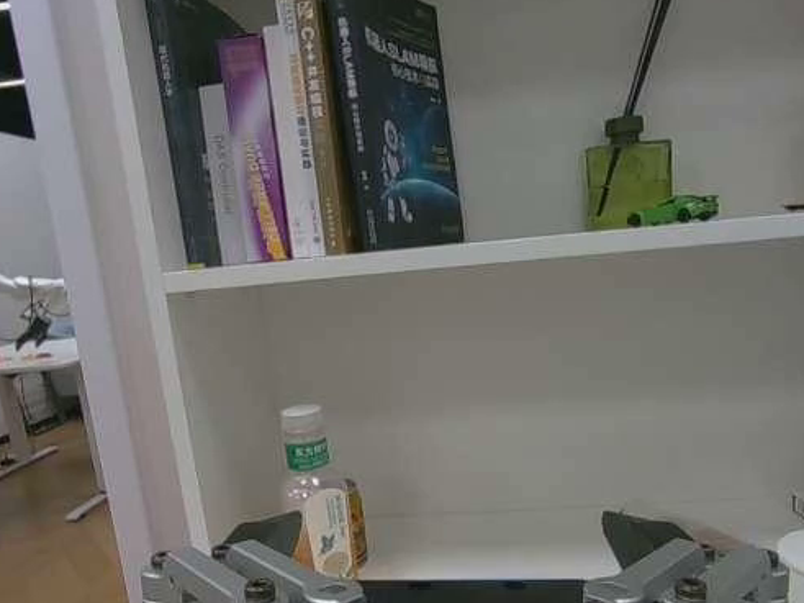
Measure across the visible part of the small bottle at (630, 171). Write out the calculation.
Actual size ≈ 8.9 cm
Edges: (587, 173), (672, 170)
Size in pixels = √((672 - 587)² + (173 - 170)²) = 85 px
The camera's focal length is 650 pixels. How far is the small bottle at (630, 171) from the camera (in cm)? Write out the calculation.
Distance from the camera = focal length · actual size / size in pixels = 650 · 8.9 / 85 = 68.1 cm
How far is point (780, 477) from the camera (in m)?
0.790
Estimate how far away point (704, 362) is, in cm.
77.0
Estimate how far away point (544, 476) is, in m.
0.821
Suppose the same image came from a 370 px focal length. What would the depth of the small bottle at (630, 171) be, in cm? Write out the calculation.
Distance from the camera = focal length · actual size / size in pixels = 370 · 8.9 / 85 = 38.7 cm
